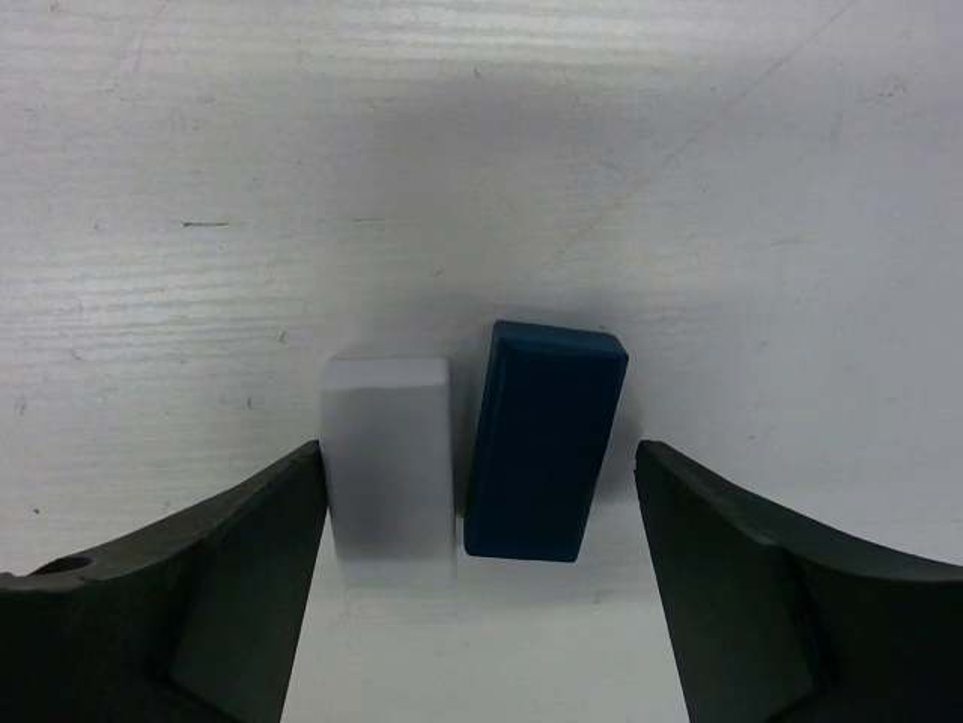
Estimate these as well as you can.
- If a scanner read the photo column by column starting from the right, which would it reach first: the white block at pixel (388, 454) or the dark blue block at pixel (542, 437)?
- the dark blue block
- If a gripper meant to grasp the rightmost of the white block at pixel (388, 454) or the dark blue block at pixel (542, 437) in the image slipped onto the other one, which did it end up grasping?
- the white block
